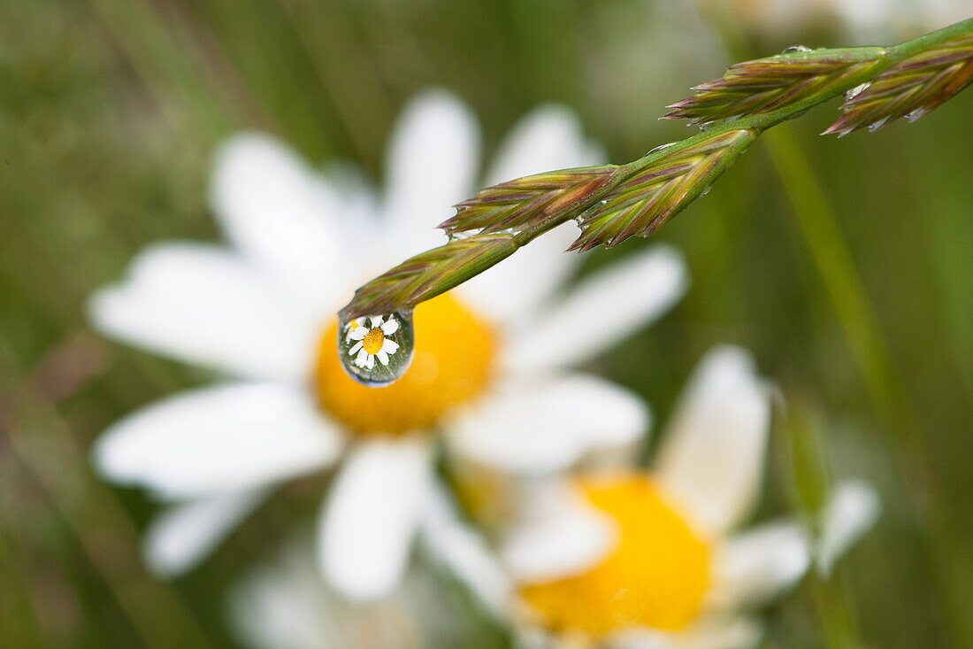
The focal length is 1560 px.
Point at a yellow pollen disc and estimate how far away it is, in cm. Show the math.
Location: (632, 570)
Edges: (555, 630), (680, 517)
Apparent span = √((680 − 555)² + (630 − 517)²) = 169 px
Physical span ≈ 1.1 cm
Distance from the camera = focal length × physical span ÷ apparent span = 1560 × 1.1 ÷ 169 = 10.2 cm
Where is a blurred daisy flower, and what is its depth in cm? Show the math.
Location: (303, 374)
Edges: (95, 452), (663, 248)
Apparent span = √((663 − 95)² + (452 − 248)²) = 604 px
Physical span ≈ 4.4 cm
Distance from the camera = focal length × physical span ÷ apparent span = 1560 × 4.4 ÷ 604 = 11.4 cm
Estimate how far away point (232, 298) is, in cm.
12.1
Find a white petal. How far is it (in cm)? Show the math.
Location: (219, 442)
Edges: (95, 455), (333, 428)
Apparent span = √((333 − 95)² + (455 − 428)²) = 240 px
Physical span ≈ 1.7 cm
Distance from the camera = focal length × physical span ÷ apparent span = 1560 × 1.7 ÷ 240 = 11.1 cm
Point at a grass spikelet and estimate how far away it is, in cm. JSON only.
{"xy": [774, 83], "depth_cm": 6.1}
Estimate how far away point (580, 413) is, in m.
0.103
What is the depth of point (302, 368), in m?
0.118
